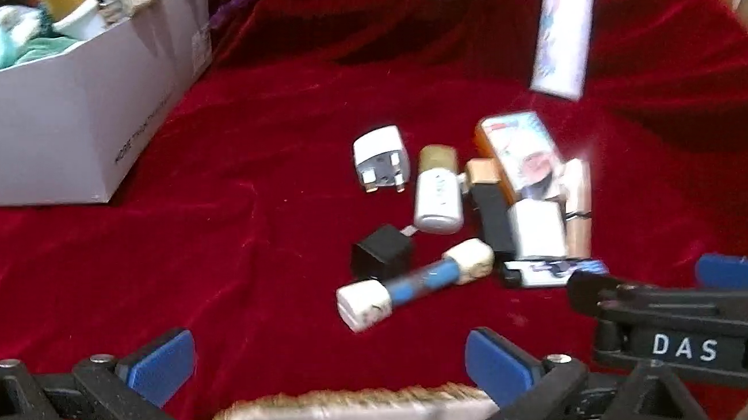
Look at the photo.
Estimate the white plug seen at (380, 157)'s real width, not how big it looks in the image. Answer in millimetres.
39 millimetres
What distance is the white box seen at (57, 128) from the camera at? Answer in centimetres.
24.1 centimetres
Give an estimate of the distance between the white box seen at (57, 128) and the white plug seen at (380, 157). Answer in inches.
9.0 inches
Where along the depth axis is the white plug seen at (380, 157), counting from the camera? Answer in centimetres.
30.5 centimetres
